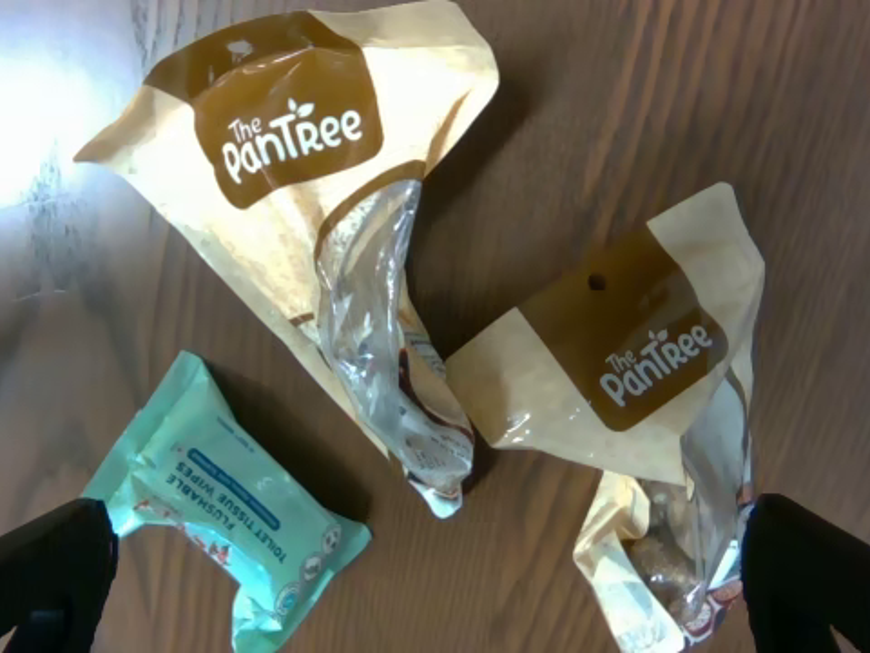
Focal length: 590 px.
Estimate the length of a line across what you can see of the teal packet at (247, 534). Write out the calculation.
Physical span ≈ 11.5 cm
Endpoints: (132, 420), (316, 601)
Span in pixels = √((316 − 132)² + (601 − 420)²) = 258 px
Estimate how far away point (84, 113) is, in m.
0.23
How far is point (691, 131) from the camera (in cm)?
25.0
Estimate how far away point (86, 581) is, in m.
0.09
